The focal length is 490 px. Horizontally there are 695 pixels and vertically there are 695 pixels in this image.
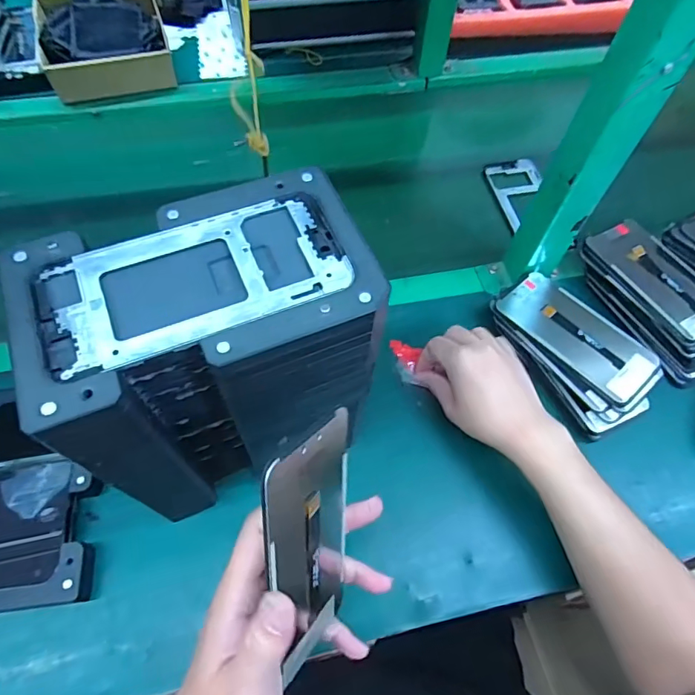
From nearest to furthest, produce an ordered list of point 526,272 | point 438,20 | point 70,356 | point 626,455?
point 70,356, point 626,455, point 526,272, point 438,20

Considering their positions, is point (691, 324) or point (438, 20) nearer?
point (691, 324)

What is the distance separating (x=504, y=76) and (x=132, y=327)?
78.1 centimetres

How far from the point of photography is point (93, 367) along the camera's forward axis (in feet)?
0.78

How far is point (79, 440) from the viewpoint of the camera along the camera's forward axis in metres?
0.24

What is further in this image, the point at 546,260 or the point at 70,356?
the point at 546,260

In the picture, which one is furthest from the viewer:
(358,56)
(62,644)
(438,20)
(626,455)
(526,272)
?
(358,56)

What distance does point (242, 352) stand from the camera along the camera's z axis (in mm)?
244

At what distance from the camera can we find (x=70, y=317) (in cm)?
24.9

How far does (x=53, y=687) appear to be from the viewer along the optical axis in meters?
0.37

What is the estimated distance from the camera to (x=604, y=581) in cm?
38.1

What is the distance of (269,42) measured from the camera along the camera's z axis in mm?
754

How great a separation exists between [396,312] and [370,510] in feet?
0.92

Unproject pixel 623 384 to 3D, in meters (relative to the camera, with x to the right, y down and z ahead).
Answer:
(0.265, 0.036, 0.470)

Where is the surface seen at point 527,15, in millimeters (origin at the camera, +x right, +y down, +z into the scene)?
(277, -512, 753)

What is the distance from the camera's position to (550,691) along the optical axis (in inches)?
26.55

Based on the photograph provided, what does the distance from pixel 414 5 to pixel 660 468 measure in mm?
690

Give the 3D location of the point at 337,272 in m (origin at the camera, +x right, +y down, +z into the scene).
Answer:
(-0.006, -0.041, 0.271)

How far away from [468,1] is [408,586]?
836mm

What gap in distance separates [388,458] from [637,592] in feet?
0.71

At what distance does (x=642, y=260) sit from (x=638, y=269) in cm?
1.5

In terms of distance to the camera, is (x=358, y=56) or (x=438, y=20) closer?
(x=438, y=20)

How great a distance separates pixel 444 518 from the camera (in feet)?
1.45
